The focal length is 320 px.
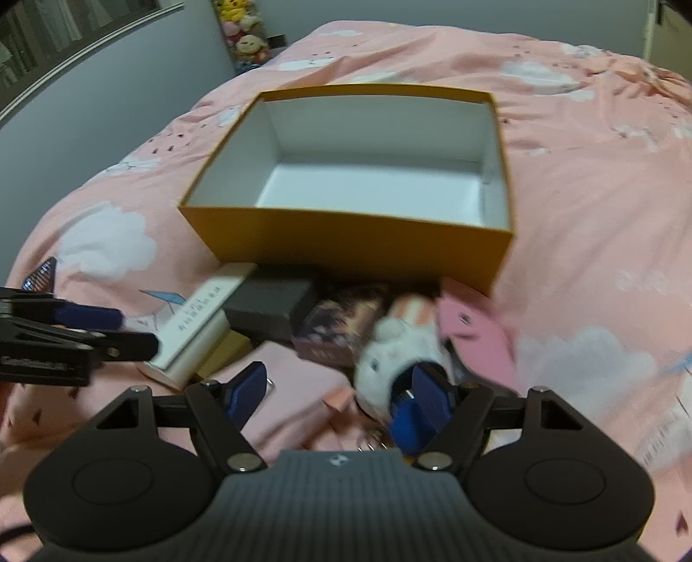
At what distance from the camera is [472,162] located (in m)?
0.395

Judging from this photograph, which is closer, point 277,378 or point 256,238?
point 277,378

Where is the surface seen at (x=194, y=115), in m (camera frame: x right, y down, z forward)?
(-0.315, -0.384, 0.582)

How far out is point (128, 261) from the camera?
11.18 inches

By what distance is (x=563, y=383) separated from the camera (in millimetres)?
197

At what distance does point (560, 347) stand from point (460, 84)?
0.508 m

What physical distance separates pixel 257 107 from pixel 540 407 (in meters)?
0.438

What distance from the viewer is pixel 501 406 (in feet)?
0.252

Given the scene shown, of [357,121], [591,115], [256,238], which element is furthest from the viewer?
[591,115]

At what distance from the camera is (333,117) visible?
0.392m

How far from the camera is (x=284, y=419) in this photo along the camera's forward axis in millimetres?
227

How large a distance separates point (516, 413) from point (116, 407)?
106 mm

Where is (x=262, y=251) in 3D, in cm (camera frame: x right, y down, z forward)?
(-7.8, -4.0, 32.2)

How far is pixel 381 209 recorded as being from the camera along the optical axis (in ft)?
1.266

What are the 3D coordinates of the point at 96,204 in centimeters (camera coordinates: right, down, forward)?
(-30.6, -11.0, 31.4)

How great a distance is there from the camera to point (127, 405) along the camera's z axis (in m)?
0.071

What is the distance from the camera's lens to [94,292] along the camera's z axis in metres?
0.259

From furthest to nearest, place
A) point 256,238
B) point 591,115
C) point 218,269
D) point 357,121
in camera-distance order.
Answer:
1. point 591,115
2. point 357,121
3. point 218,269
4. point 256,238

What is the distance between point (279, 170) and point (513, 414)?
1.489 ft

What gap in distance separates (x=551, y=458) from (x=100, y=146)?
1.703 m

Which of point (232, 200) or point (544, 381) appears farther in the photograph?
point (232, 200)

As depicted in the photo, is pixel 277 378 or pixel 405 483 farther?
pixel 277 378

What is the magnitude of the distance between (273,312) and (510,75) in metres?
0.671
